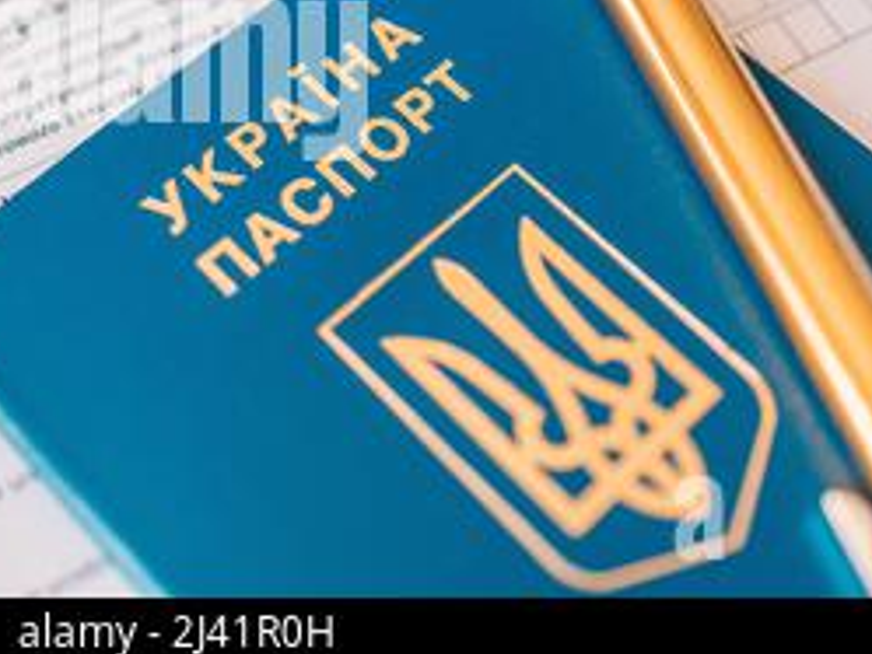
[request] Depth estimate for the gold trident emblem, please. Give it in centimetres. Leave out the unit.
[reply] 20.1
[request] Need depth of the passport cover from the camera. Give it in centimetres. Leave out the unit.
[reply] 20.9
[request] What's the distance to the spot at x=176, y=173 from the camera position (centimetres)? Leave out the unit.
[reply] 22.1
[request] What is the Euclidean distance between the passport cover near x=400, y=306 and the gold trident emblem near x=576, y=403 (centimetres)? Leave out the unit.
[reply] 2.1
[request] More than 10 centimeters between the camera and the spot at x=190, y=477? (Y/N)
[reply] Y.
